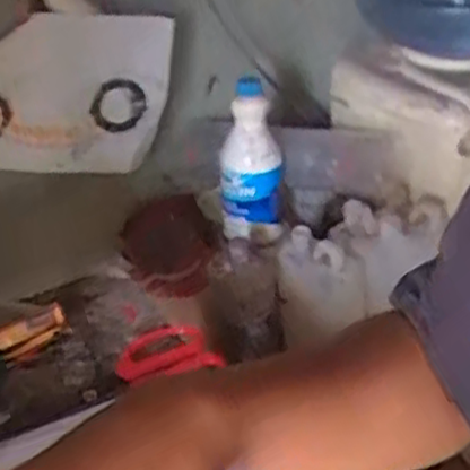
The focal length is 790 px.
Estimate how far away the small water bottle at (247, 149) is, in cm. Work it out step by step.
Edges: (251, 75), (251, 239)
Real span ≈ 20.9 cm
Span in the image = 239 - 75 = 164 px
Depth = focal length × real span / span in the image = 790 × 20.9 / 164 = 100.7 cm
